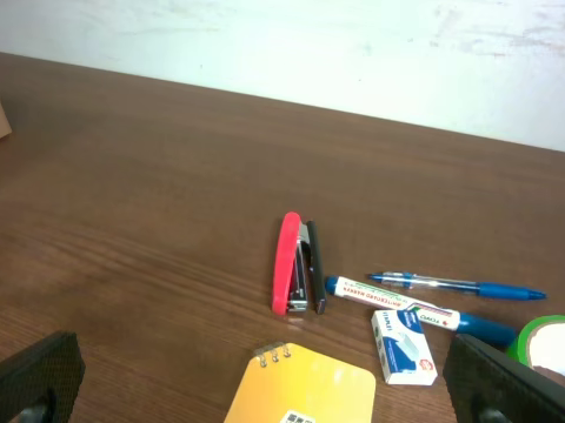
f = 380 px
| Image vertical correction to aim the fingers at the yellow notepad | Down |
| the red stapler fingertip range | 0.22 meters |
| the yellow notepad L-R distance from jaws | Right 0.02 meters |
